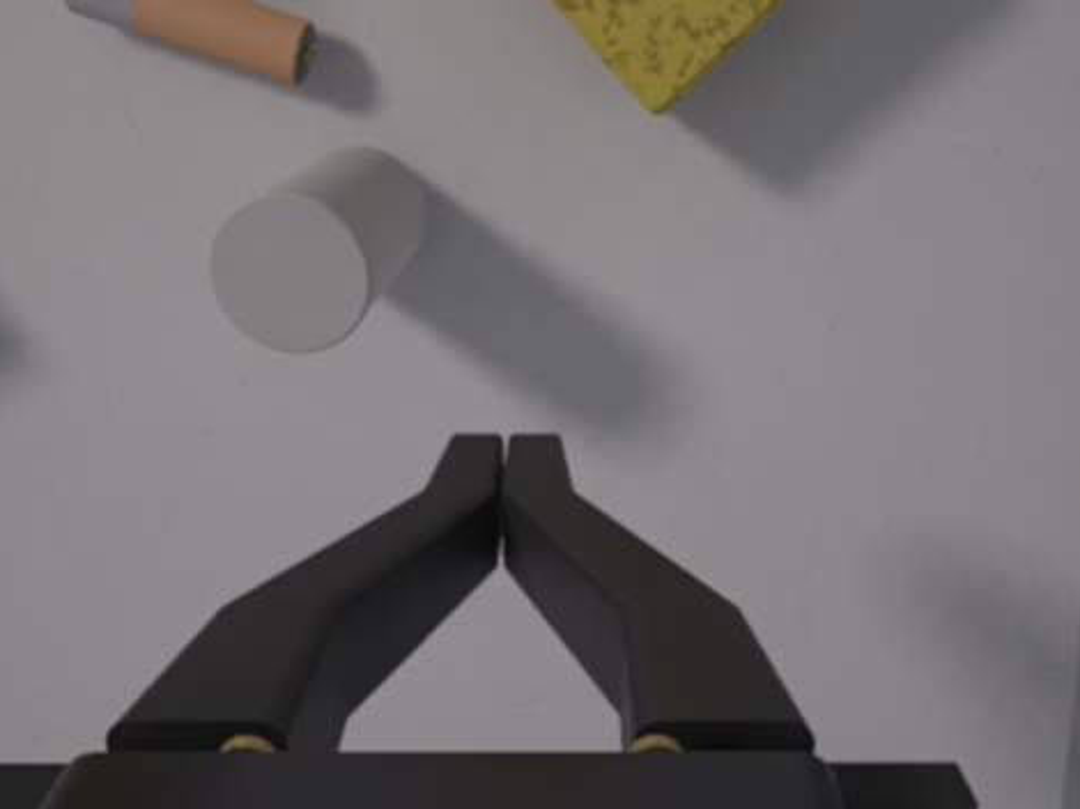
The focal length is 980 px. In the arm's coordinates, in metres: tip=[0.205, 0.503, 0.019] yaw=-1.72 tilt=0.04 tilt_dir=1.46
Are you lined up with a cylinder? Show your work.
Cylinder: at (315, 249)
Spot straight below the gripper: (544, 299)
Gap right in the image ≈ -0.037 m
Gap up in the image ≈ 0.027 m
Image right, in the arm's axes = (cos(yaw), sin(yaw)) = (cos(-1.72), sin(-1.72)) = (-0.149, -0.989)
Image up, in the arm's axes = (-sin(yaw), cos(yaw)) = (0.989, -0.149)
Move = gap right × image right + gap up × image up = -0.037 × (-0.149, -0.989) + 0.027 × (0.989, -0.149) = (0.032, 0.033) m
New position = tip + move = (0.205, 0.503) + (0.032, 0.033) = (0.237, 0.536) m
Distance to move = √(0.032² + 0.033²) = 0.046 m
Lined up (within 0.02 m)? 0.046 ≥ 0.02, so no
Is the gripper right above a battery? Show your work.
Battery: at (217, 31)
Spot straight below the gripper: (544, 299)
Gap right in the image ≈ -0.067 m
Gap up in the image ≈ 0.063 m
Image right, in the arm's axes = (cos(yaw), sin(yaw)) = (cos(-1.72), sin(-1.72)) = (-0.149, -0.989)
Image up, in the arm's axes = (-sin(yaw), cos(yaw)) = (0.989, -0.149)
Move = gap right × image right + gap up × image up = -0.067 × (-0.149, -0.989) + 0.063 × (0.989, -0.149) = (0.072, 0.057) m
New position = tip + move = (0.205, 0.503) + (0.072, 0.057) = (0.277, 0.560) m
Distance to move = √(0.072² + 0.057²) = 0.092 m
Lined up (within 0.02 m)? 0.092 ≥ 0.02, so no
